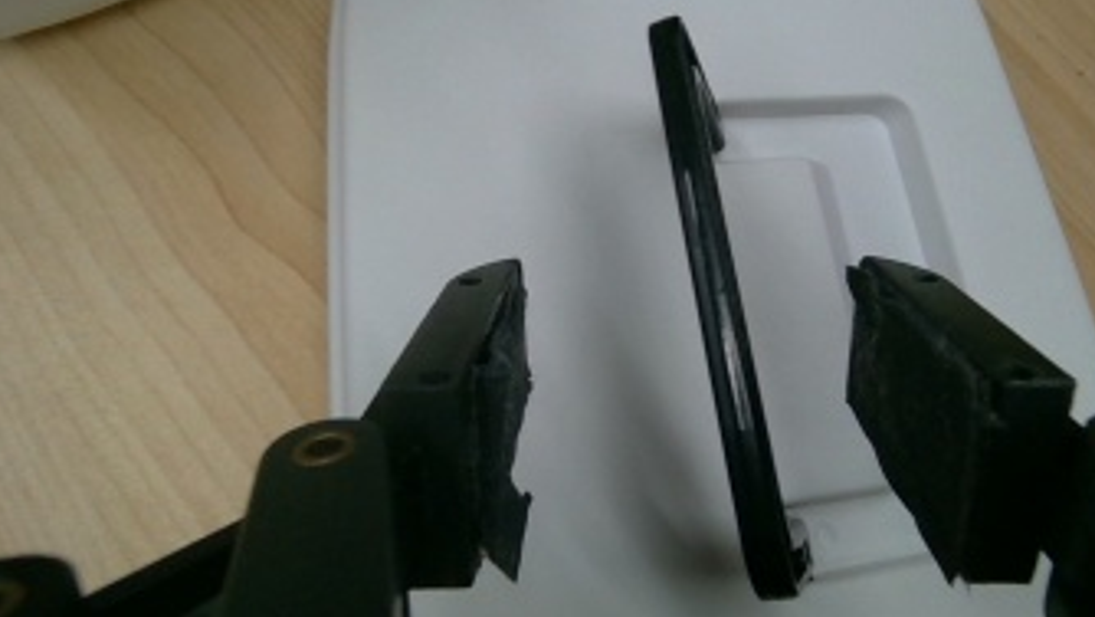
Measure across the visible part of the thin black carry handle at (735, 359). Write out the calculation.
Actual span ≈ 9.9 cm
Opposite edges: (667, 22), (783, 595)
Span in the image = sqrt((783 - 667)^2 + (595 - 22)^2) = 585 px
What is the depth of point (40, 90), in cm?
17.9
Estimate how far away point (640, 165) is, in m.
0.166
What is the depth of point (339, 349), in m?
0.153
